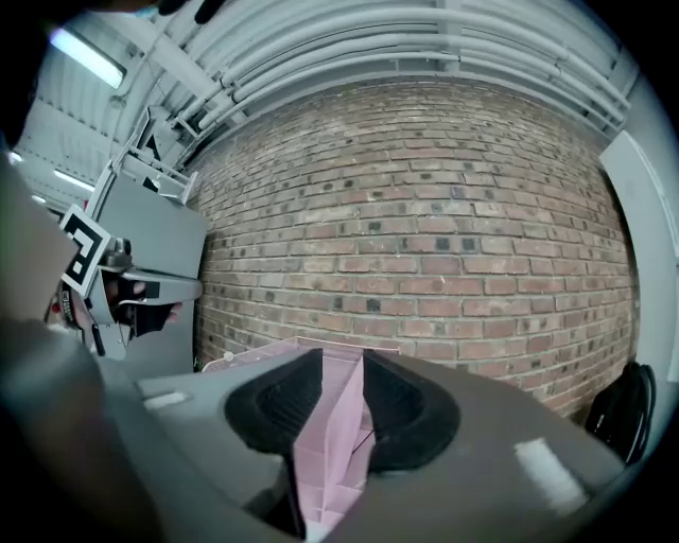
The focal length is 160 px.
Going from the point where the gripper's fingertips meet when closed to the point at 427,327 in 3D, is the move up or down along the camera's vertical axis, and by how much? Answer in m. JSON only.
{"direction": "down", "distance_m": 0.095}

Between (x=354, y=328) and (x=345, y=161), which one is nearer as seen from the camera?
(x=354, y=328)

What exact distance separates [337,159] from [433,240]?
1.557ft

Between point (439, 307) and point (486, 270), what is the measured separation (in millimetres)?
174

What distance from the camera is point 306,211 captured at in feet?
1.845

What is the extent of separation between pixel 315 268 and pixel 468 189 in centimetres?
56.5

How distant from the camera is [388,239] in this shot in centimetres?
45.5

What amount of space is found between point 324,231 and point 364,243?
0.471 ft

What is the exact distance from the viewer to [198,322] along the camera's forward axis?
2.231ft

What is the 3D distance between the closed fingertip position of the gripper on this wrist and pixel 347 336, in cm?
36.6

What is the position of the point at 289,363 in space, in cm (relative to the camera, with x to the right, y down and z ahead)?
(-2.7, 5.0, 8.0)

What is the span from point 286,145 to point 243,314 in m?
0.842

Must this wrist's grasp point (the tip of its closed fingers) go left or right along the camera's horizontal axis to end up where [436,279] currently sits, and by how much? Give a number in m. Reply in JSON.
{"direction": "right", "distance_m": 0.276}

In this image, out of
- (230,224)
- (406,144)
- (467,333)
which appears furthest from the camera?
(230,224)

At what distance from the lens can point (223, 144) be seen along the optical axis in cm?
101.6

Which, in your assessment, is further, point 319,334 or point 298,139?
point 298,139

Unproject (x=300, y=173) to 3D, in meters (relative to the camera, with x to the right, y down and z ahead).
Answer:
(-0.158, -0.420, 0.610)

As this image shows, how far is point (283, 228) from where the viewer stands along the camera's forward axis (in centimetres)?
58.2

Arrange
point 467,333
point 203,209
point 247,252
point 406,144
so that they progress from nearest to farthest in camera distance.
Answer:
point 467,333 → point 406,144 → point 247,252 → point 203,209

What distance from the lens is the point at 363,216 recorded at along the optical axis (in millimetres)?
491

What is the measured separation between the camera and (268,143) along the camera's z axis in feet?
2.454

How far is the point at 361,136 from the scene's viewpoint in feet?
1.819

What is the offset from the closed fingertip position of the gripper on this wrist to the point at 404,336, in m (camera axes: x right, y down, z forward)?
(0.188, 0.122, 0.292)

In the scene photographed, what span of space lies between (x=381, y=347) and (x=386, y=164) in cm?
59.8

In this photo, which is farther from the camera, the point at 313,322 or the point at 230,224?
the point at 230,224

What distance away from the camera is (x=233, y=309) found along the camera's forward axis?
1.974 ft

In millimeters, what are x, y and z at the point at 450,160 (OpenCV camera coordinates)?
(394, -391, 426)
